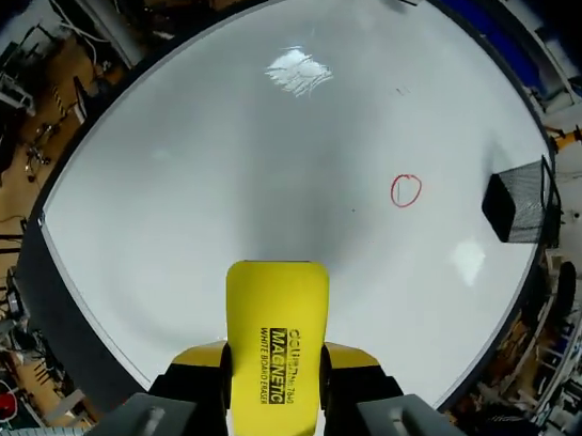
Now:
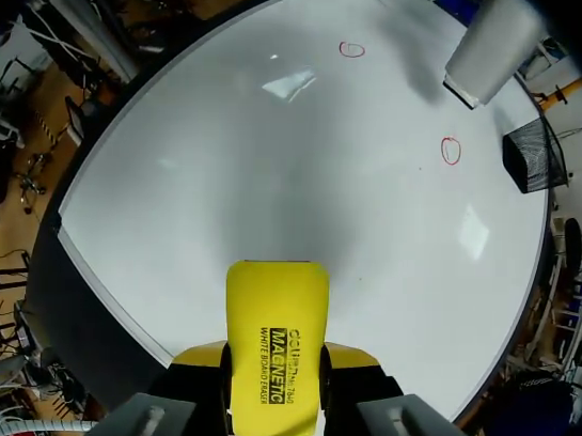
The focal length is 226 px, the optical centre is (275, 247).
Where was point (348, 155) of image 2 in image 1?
[268, 193]
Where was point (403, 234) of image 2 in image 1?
hidden
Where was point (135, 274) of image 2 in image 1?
[91, 274]
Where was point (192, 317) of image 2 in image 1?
[127, 317]
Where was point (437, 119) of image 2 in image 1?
[398, 151]
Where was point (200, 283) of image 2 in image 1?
[132, 292]
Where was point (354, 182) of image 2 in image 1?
[267, 222]
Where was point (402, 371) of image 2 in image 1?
hidden
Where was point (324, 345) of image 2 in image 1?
on the gripper
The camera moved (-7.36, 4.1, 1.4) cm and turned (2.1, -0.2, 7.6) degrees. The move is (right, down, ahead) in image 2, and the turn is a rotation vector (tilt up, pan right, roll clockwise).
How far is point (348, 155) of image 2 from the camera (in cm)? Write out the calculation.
Match in image 1: (268, 193)
Lens distortion: too large to triangulate
Depth ≈ 17.5 cm
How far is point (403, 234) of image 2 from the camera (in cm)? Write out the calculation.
Match in image 1: hidden, so can't triangulate
Depth ≈ 17.3 cm
